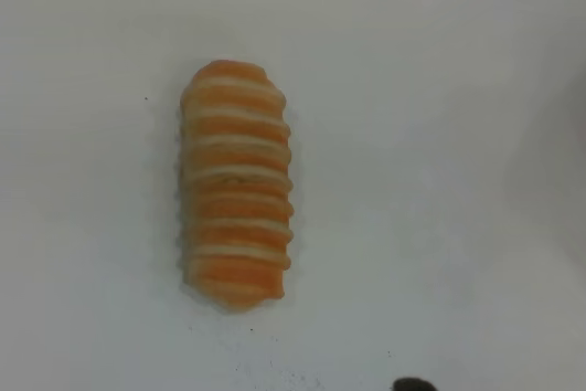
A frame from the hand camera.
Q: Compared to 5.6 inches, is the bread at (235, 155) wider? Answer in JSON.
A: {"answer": false}
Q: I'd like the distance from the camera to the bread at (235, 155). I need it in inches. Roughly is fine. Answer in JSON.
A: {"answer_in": 15}
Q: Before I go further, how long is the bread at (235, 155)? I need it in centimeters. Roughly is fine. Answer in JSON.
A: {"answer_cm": 15}
